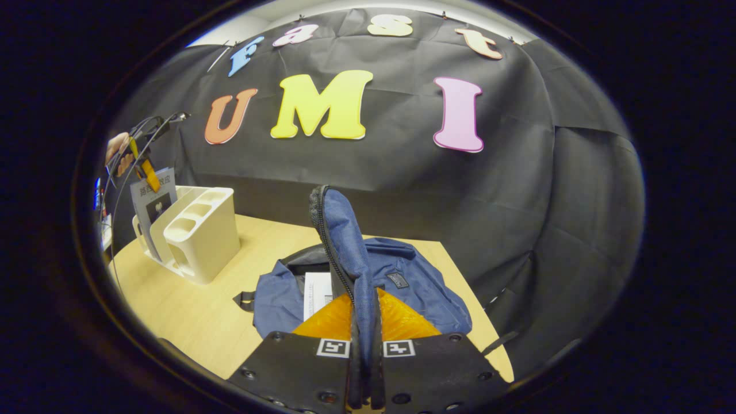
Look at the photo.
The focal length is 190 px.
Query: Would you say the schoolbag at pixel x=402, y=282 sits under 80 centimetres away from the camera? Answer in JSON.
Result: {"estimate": true}
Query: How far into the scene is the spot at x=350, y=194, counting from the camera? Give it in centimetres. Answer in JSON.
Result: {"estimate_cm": 59.9}
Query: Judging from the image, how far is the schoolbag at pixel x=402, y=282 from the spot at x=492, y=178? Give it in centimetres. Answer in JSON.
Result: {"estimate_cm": 47.9}
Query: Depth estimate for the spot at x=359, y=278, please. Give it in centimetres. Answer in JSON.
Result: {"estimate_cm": 13.0}
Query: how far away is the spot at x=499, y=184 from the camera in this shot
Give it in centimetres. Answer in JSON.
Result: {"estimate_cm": 50.3}
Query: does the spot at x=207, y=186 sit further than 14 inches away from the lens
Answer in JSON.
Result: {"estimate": true}
